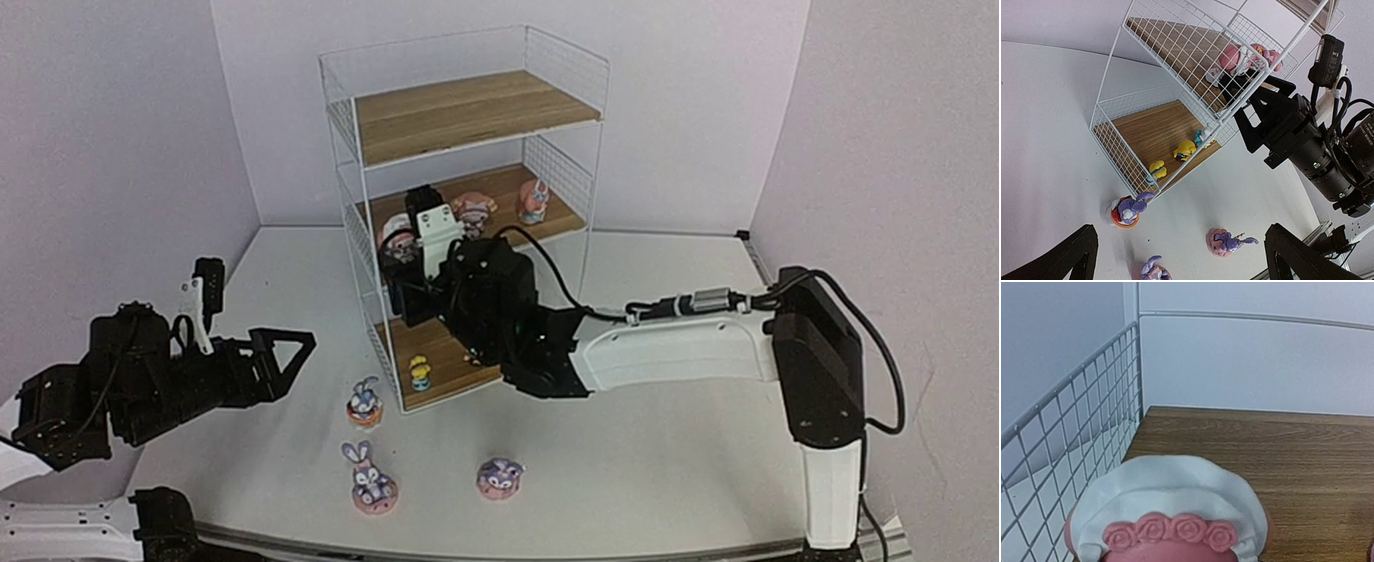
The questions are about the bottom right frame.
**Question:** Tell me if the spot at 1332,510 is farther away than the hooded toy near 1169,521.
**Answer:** yes

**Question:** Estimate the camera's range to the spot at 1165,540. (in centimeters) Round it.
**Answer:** Maybe 7 centimeters.

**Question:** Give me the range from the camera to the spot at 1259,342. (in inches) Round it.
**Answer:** It's about 22 inches away.

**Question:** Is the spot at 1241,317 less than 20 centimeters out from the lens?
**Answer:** no

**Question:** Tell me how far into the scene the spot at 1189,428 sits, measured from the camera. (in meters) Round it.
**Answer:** 0.22 meters.

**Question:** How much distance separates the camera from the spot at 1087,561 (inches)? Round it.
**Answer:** The depth is 3 inches.

